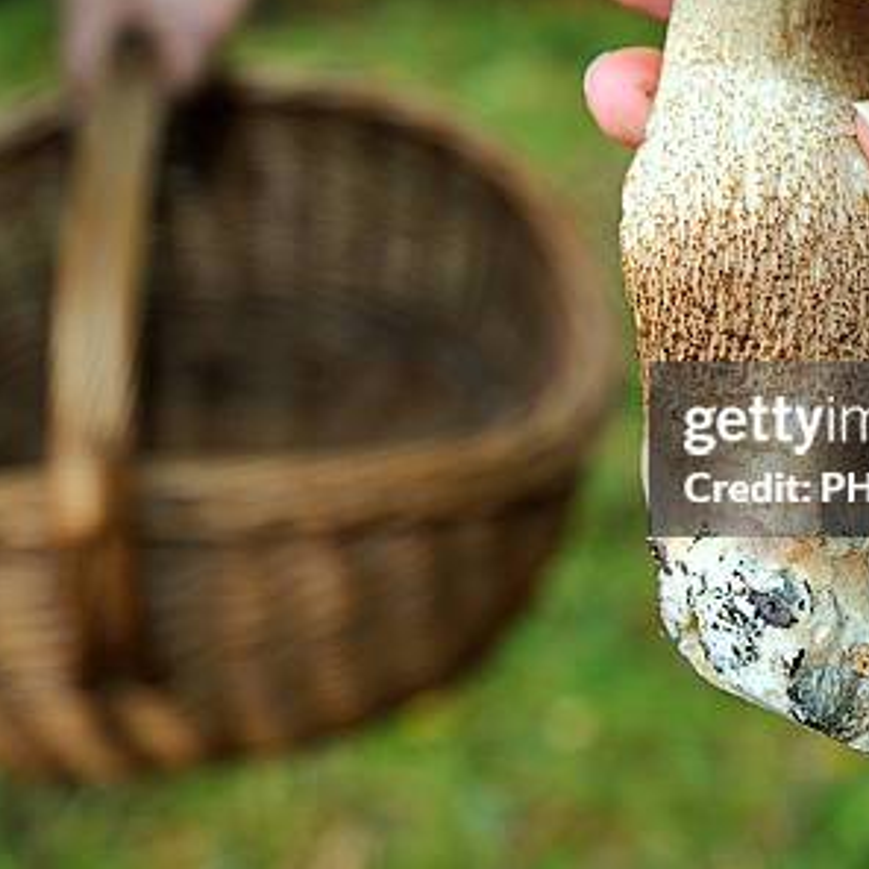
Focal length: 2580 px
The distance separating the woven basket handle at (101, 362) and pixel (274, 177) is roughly 0.46m.
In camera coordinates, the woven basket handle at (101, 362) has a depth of 1.13m.
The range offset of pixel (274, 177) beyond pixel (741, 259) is 0.91m.
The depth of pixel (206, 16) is 1.37m.
